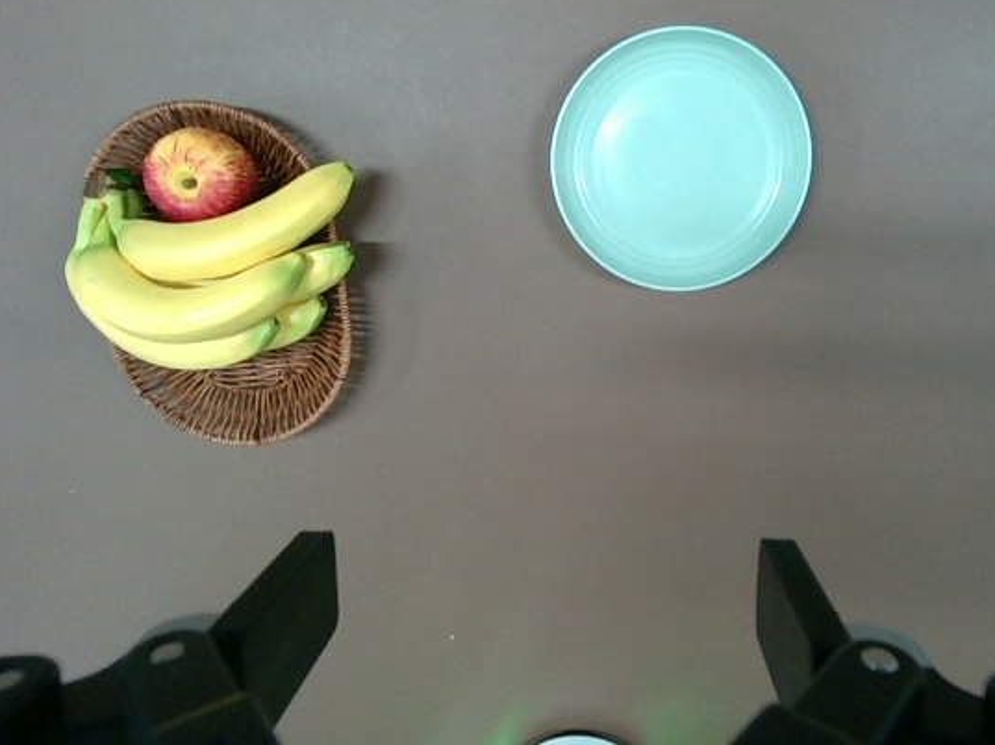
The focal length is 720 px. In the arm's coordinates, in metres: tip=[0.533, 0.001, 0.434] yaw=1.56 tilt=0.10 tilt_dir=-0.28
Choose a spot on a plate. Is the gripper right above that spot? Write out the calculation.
Plate: at (680, 151)
Spot straight below the gripper: (595, 285)
Offset right in the picture ~ 0.069 m
Offset up in the picture ~ 0.108 m
Picture right, in the arm's axes = (cos(yaw), sin(yaw)) = (cos(1.56), sin(1.56)) = (0.011, 1.000)
Picture up, in the arm's axes = (-sin(yaw), cos(yaw)) = (-1.000, 0.011)
Move = offset right * picture right + offset up * picture up = 0.069 * (0.011, 1.000) + 0.108 * (-1.000, 0.011) = (-0.107, 0.070) m
Goal = tip + move = (0.533, 0.001) + (-0.107, 0.070) = (0.426, 0.071) m
Distance to move = sqrt((-0.107)**2 + 0.070**2) = 0.128 m
Lined up (within 0.02 m)? 0.128 >= 0.02, so no
